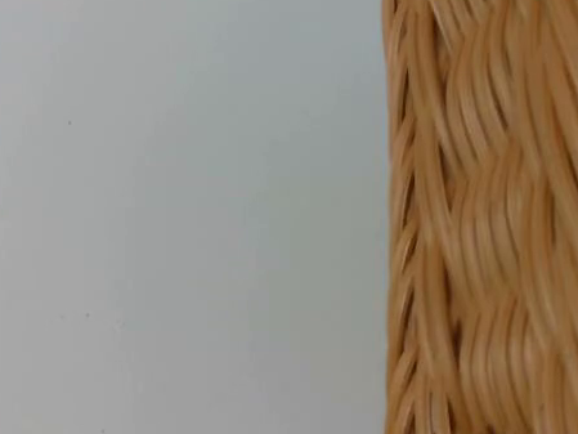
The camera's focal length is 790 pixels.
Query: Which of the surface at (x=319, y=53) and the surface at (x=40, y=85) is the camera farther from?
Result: surface at (x=319, y=53)
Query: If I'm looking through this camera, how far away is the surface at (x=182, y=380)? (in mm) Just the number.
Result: 243
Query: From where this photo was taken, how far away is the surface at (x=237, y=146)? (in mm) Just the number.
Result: 272
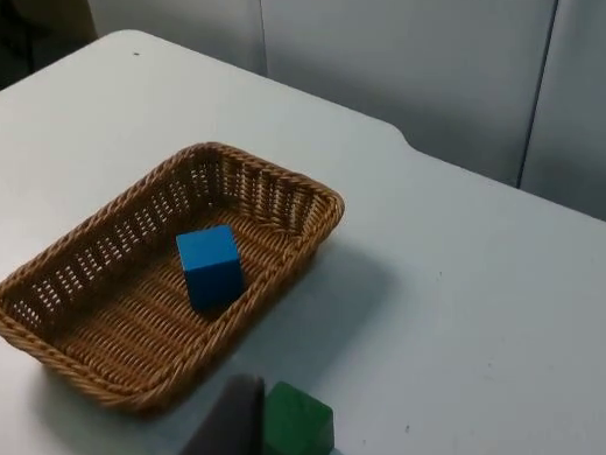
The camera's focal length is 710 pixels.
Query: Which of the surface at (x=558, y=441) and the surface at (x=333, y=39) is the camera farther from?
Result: surface at (x=333, y=39)
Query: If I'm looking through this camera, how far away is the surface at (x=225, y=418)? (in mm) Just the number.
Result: 97
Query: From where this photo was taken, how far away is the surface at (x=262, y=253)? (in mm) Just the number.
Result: 707
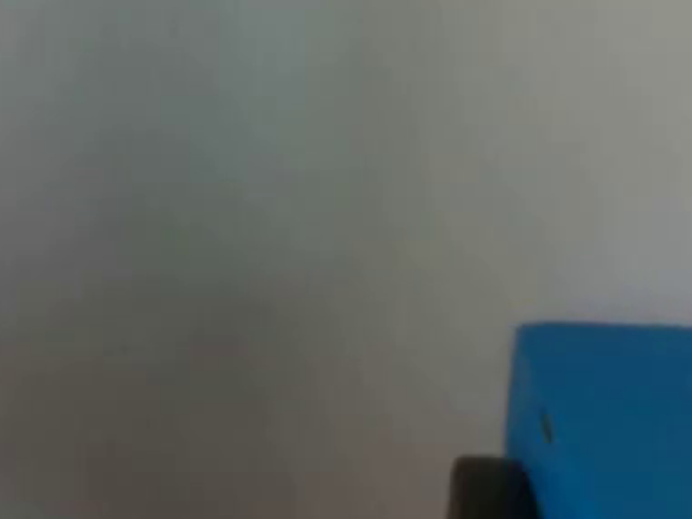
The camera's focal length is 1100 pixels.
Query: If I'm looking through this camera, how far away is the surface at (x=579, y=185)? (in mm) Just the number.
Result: 122
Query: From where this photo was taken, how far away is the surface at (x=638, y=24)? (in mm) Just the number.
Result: 117
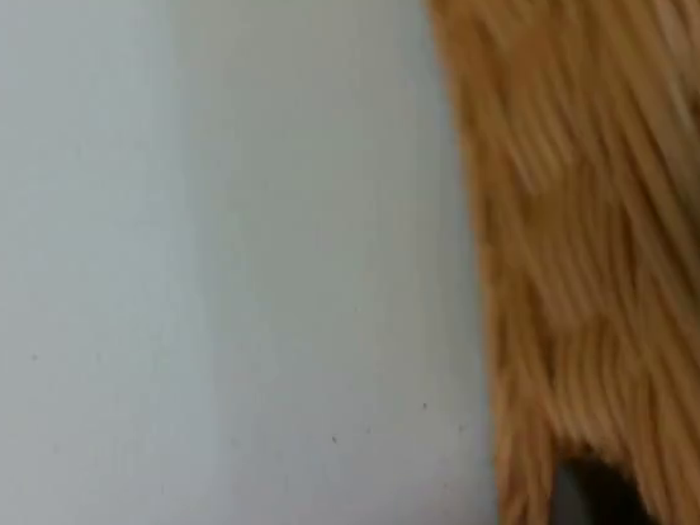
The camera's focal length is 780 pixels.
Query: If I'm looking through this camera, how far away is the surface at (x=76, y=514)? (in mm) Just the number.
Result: 128
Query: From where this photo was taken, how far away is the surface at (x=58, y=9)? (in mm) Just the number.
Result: 154
